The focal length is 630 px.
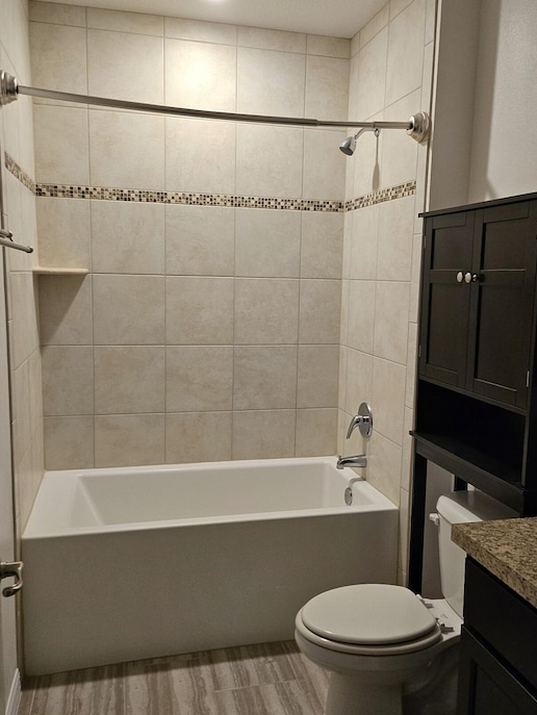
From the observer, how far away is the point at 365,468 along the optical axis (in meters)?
3.05

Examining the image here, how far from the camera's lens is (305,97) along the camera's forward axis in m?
3.20

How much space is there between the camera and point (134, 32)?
2961 mm

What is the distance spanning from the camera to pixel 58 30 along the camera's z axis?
114 inches

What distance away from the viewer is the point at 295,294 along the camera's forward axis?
330cm

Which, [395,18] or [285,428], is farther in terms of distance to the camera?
[285,428]

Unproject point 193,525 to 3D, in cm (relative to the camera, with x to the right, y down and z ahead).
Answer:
(-30, 66, 250)

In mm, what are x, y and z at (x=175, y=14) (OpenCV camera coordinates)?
(-434, -1602, 2963)

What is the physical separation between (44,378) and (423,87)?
212 centimetres

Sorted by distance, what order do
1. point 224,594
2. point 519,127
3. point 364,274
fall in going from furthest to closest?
point 364,274, point 224,594, point 519,127

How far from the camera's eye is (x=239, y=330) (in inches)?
128

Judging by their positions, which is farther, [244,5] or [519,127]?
[244,5]

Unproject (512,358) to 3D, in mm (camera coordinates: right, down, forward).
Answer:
(677, 3, 1733)

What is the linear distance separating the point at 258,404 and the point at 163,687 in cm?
144

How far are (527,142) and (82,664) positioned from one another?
8.20ft

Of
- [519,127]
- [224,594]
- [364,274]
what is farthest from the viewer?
[364,274]

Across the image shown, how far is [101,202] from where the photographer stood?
3.02m

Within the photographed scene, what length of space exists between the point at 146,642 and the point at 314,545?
77 centimetres

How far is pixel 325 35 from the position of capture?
318cm

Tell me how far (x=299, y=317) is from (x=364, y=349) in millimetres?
442

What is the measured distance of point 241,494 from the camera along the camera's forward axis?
10.7 feet

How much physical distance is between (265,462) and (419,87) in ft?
6.32
